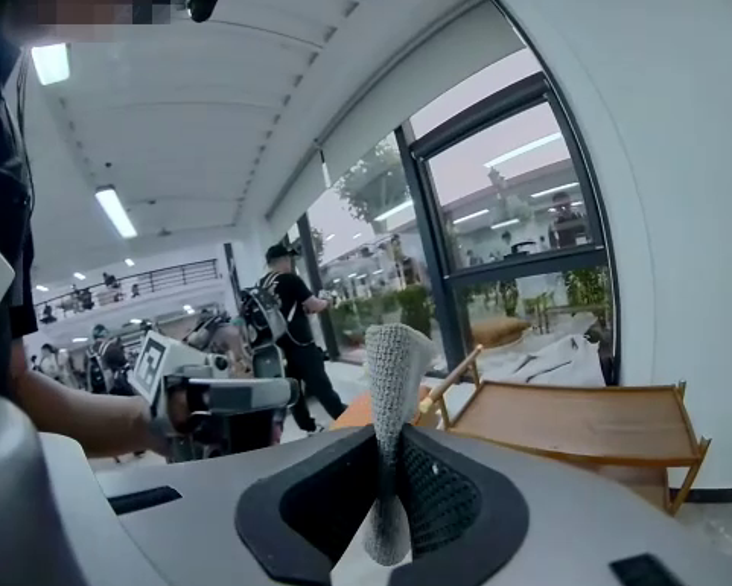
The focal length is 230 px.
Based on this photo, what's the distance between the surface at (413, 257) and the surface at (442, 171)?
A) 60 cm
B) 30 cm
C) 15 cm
A) 60 cm
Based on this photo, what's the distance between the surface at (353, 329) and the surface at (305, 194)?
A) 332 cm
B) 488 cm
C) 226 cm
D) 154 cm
D) 154 cm
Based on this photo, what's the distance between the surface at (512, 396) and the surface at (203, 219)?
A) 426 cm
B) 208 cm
A) 426 cm
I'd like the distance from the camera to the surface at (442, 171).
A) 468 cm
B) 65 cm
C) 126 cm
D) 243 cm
C) 126 cm
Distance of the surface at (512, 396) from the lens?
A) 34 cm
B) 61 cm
B) 61 cm
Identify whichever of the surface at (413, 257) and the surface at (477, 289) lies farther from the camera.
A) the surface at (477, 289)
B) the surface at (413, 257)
B) the surface at (413, 257)
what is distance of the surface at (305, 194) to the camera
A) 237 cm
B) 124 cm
A) 237 cm
